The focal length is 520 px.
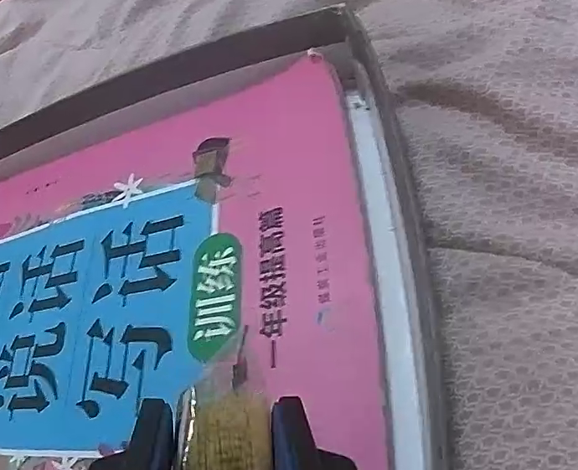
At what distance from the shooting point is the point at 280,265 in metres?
0.179

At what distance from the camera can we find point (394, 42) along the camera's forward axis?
0.220 metres

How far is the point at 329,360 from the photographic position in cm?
15.3

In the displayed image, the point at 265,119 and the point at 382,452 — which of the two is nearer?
the point at 382,452

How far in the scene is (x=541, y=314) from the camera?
0.459 feet

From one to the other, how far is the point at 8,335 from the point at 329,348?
146 mm

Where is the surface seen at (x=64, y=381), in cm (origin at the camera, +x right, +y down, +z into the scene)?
(-8.6, 5.6, 17.9)

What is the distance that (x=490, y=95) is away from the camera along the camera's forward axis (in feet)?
0.567

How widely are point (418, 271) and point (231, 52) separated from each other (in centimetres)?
14.7

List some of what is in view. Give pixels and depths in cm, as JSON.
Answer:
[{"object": "wrapped golden biscuit", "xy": [226, 454], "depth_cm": 10.5}]

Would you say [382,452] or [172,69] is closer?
[382,452]

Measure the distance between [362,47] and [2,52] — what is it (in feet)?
1.134

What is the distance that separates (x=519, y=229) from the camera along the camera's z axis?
0.506ft

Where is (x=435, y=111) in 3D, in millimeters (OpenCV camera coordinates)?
(57, -48, 191)

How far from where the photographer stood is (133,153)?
0.798ft

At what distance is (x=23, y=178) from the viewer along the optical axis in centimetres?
27.0

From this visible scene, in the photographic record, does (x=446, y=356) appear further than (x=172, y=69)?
No

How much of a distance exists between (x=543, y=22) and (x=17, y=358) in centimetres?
26.2
